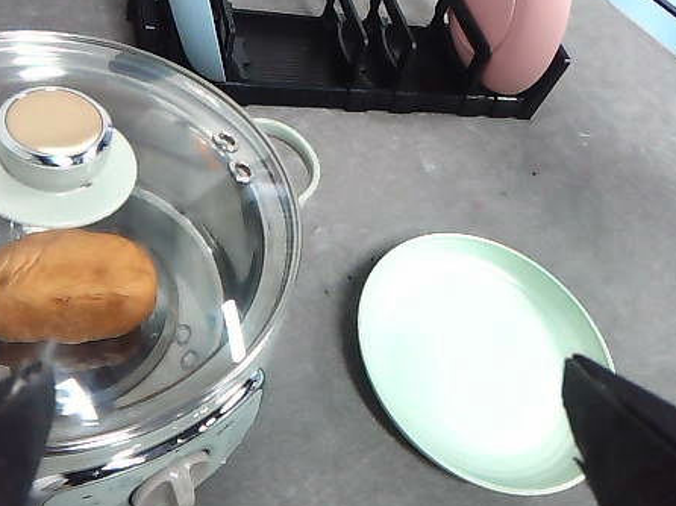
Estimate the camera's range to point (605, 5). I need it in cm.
That's 94.4 cm.
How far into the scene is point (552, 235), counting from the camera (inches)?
Somewhere near 25.1 in.
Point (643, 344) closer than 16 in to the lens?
No
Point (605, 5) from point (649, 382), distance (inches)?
~23.4 in
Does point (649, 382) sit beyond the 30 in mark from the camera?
No
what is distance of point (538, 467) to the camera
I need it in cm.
48.1 cm or so.
